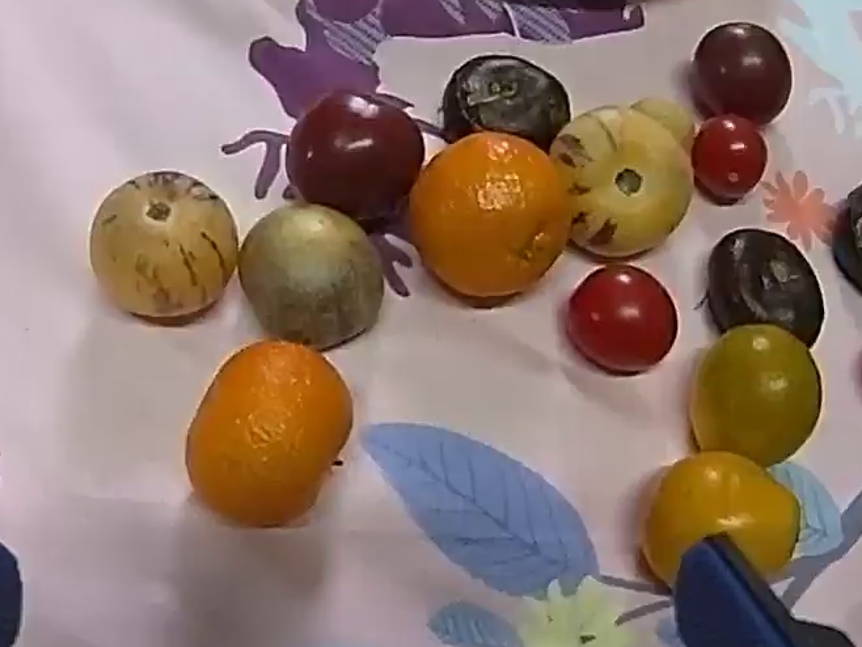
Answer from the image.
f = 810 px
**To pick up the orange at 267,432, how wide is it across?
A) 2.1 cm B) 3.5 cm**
B

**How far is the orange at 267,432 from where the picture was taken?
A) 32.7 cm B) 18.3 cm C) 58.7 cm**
B

